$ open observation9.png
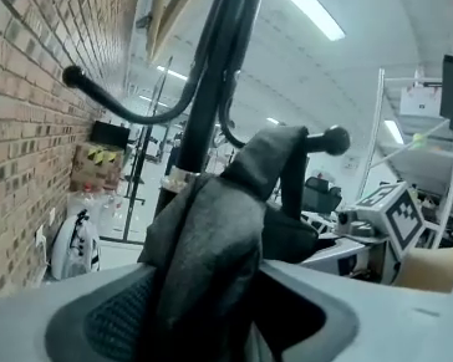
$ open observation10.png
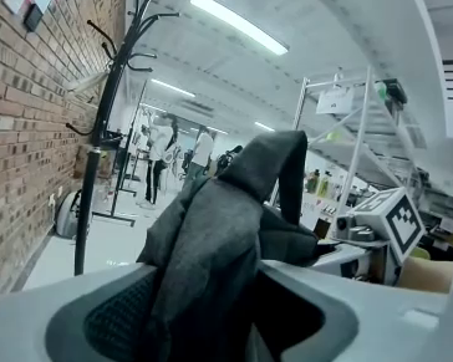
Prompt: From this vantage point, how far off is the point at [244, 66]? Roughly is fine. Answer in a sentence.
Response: The point at [244, 66] is at a depth of 3.2 meters.

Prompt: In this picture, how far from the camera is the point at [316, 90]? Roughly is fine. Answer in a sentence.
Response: The distance from the camera to the point at [316, 90] comes out to 1.5 meters.

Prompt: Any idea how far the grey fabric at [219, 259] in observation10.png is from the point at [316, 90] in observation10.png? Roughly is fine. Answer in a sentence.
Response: The Euclidean distance from the grey fabric at [219, 259] in observation10.png to the point at [316, 90] in observation10.png measures 1.8 meters.

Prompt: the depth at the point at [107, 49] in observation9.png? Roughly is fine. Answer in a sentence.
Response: The camera depth at the point at [107, 49] in observation9.png is 1.1 meters.

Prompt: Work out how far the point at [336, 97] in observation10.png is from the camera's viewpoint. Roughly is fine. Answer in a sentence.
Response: The picture puts the point at [336, 97] in observation10.png at a depth of 1.3 meters.

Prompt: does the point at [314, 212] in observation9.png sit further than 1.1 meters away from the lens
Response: Yes.

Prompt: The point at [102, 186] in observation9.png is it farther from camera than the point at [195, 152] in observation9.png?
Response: Yes.

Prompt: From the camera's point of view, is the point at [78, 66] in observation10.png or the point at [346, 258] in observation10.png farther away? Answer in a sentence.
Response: Of the point at [346, 258] in observation10.png and the point at [78, 66] in observation10.png, the more distant from the viewpoint is the point at [78, 66] in observation10.png.

